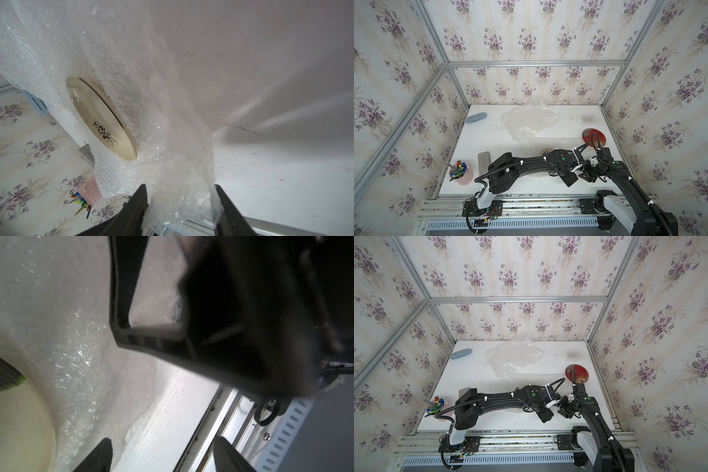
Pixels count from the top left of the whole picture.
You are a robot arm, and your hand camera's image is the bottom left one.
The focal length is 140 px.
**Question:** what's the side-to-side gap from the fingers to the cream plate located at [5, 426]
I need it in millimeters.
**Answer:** Left by 142 mm.

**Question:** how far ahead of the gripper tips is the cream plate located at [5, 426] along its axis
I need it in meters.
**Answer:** 0.028 m.

